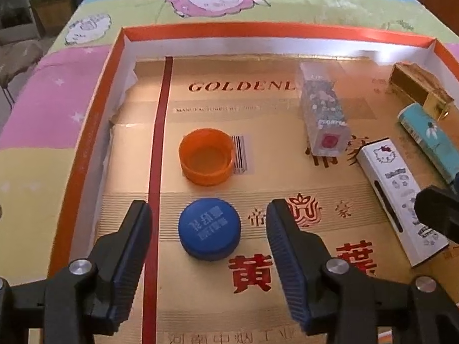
Q: Were the photo printed and hung upside down on a wall, which of the blue cap @ column 209, row 226 or the orange cap @ column 207, row 149 would be seen nearer the floor?
A: The orange cap
Q: If this picture were rotated 90 degrees clockwise, which of the blue cap @ column 209, row 226 or the orange cap @ column 207, row 149 would be further left?
A: The blue cap
